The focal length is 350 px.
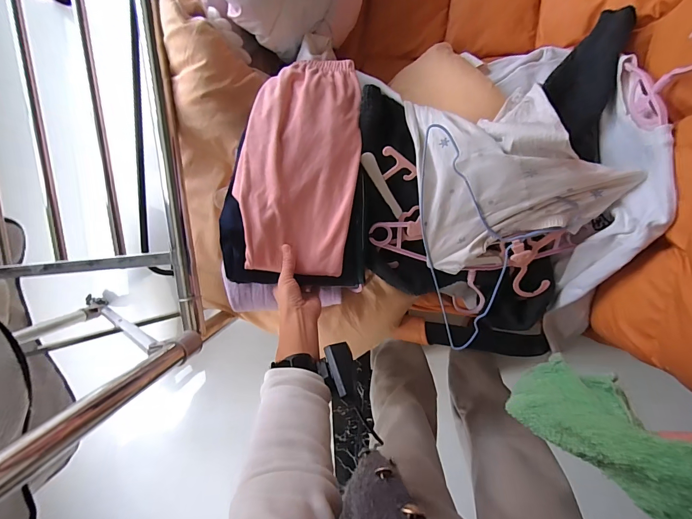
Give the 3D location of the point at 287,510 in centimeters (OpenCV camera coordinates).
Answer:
(-4.3, 18.6, 26.0)

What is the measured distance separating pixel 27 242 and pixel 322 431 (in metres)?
1.081

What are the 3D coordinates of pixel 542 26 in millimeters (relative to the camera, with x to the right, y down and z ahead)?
(362, -430, 647)

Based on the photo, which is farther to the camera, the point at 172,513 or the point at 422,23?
the point at 172,513

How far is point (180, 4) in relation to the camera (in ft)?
1.811

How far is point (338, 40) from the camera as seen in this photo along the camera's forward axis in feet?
2.174

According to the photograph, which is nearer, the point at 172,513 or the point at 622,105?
the point at 622,105

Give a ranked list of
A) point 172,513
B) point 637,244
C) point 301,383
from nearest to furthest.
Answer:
point 301,383 < point 637,244 < point 172,513

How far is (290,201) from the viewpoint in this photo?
0.522 meters

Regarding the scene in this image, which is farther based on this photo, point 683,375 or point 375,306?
point 375,306

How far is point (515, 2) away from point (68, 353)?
1.289m

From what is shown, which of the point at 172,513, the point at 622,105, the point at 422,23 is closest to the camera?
the point at 622,105

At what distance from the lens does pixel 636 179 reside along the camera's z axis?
467 millimetres

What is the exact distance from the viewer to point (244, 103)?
59.0 centimetres

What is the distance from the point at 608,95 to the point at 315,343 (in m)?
0.574

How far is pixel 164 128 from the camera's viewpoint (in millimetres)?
601

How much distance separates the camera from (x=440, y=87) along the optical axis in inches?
24.25

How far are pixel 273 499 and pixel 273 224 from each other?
350 millimetres

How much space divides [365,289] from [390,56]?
0.470 metres

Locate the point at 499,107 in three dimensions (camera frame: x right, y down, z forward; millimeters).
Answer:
(249, -247, 570)

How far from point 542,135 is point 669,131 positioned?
0.523ft

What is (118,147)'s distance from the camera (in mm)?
866

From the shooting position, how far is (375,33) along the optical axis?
699 millimetres
